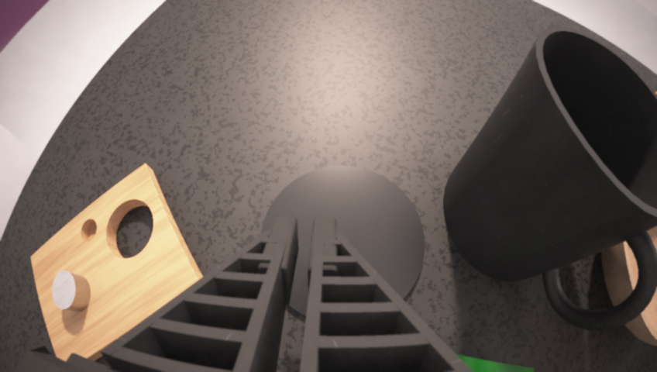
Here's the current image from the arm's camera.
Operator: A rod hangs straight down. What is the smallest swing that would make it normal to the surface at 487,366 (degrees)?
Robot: 32
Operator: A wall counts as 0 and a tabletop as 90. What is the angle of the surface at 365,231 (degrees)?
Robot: 90
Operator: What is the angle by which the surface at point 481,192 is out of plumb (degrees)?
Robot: 0
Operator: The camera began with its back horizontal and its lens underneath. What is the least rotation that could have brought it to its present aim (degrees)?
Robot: 25
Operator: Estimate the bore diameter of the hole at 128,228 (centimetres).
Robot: 4
